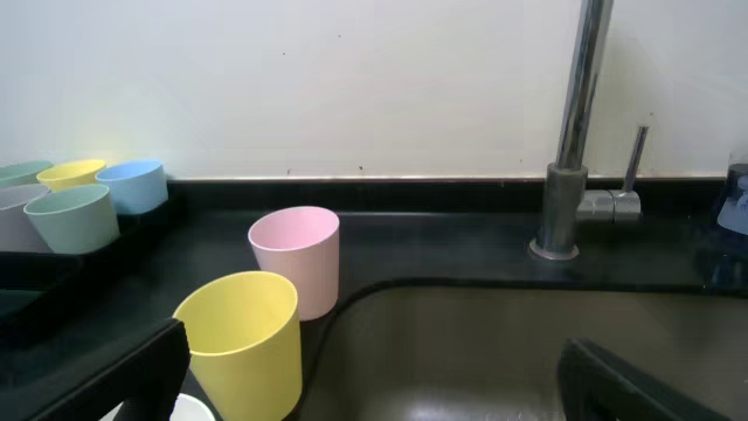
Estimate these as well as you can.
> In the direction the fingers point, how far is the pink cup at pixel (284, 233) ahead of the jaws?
about 23.5 cm
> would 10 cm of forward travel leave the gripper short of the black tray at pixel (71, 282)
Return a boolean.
true
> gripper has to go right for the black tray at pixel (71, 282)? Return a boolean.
false
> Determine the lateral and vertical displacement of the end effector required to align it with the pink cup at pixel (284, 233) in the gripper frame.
left by 8.6 cm, then down by 10.8 cm
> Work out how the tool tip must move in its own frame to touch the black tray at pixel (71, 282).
left by 28.8 cm, then down by 15.1 cm, then forward by 21.1 cm
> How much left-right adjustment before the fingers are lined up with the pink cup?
left by 8.6 cm
